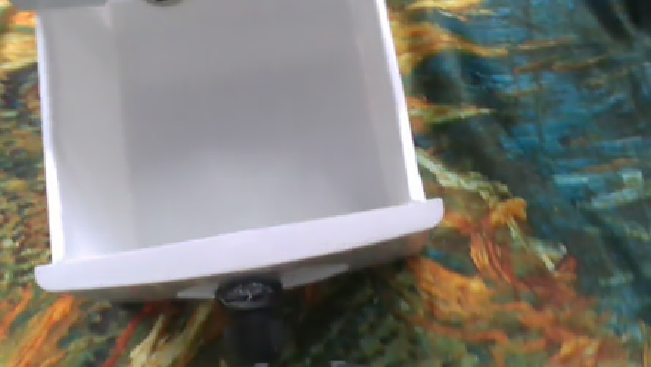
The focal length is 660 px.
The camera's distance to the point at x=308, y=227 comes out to 0.271m.
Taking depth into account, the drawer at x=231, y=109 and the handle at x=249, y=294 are 0.136m apart.
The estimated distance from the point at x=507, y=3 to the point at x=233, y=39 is 0.159m.
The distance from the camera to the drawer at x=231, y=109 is 0.377m.
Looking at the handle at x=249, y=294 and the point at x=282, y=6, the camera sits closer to the handle at x=249, y=294.
